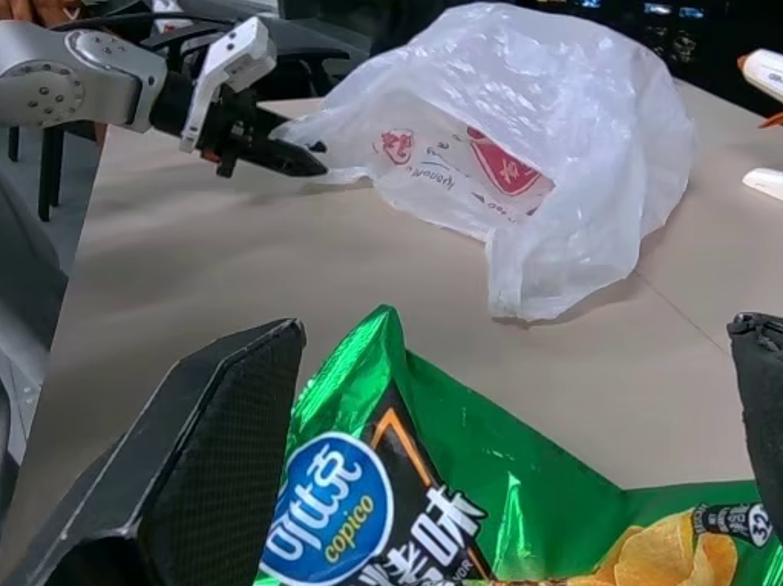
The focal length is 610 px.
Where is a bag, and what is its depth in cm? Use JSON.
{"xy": [530, 132], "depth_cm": 42.9}
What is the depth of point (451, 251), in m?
0.462
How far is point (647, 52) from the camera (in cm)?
48.4
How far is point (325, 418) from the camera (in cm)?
22.0
